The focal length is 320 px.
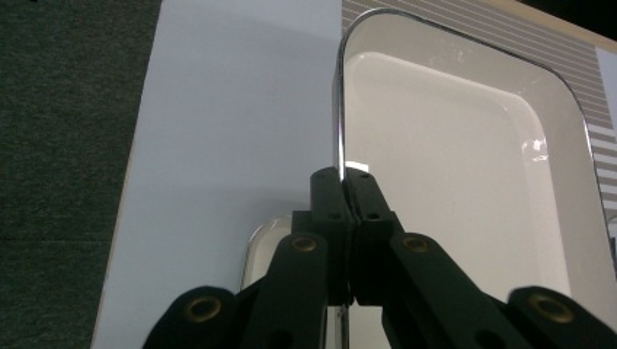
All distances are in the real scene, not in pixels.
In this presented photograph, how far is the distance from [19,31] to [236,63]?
35.82 inches

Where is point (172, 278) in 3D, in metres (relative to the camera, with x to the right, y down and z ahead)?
(-0.102, 0.078, 0.235)

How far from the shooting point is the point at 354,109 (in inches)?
6.91

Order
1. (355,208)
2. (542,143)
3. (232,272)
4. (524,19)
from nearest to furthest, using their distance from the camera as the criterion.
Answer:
(355,208) → (542,143) → (232,272) → (524,19)

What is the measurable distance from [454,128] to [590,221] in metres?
0.10

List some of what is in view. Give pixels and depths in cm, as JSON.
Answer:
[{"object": "shiny square metal tray", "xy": [459, 167], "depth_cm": 19.0}, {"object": "table", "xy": [213, 125], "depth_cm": 27.1}]

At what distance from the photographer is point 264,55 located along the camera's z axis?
30.2 centimetres

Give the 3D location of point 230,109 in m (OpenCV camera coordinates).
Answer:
(-0.069, -0.057, 0.279)

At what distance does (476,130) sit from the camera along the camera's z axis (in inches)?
7.89

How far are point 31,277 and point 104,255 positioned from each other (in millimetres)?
147

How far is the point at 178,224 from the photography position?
244mm

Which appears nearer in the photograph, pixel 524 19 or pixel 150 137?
pixel 150 137

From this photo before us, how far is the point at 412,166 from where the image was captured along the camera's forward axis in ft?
0.59

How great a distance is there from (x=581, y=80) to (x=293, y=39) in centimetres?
45.9

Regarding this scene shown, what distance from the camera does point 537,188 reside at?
0.673 ft

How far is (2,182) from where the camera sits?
738 mm

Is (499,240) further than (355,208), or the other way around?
(499,240)

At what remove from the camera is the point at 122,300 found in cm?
22.1
